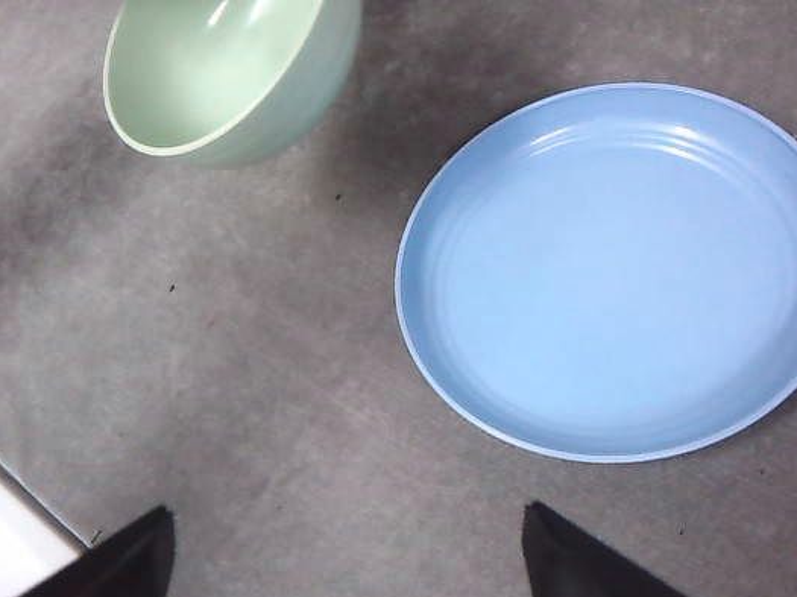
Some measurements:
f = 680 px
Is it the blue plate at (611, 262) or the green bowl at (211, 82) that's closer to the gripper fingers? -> The blue plate.
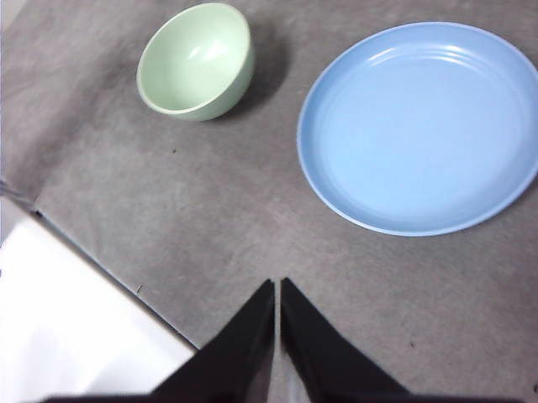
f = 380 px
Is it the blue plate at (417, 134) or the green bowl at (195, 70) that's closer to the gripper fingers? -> The blue plate.
